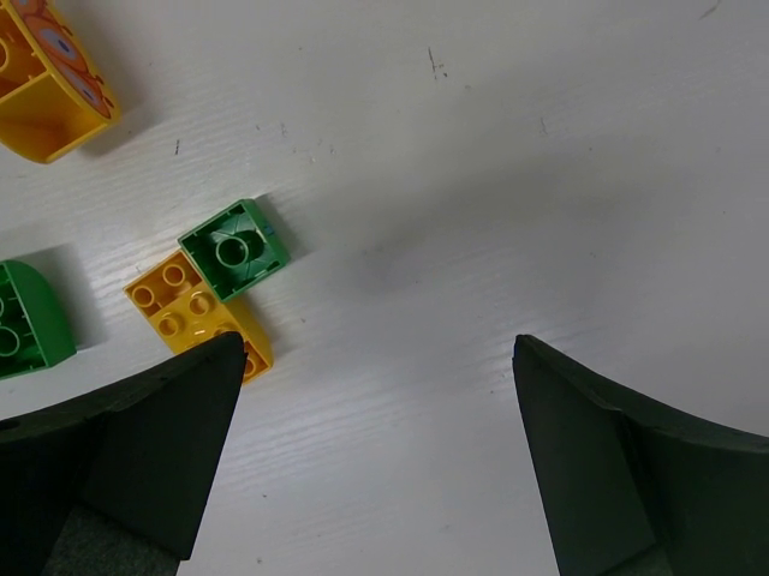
[INFO] the orange lego located at (172, 294) approach depth from fingertips: 0.044 metres
[INFO] the green brick located at (236, 251) offset from gripper (L/R): Left by 0.061 metres
[INFO] the orange lego located at (172, 294) horizontal side vs hand: Left
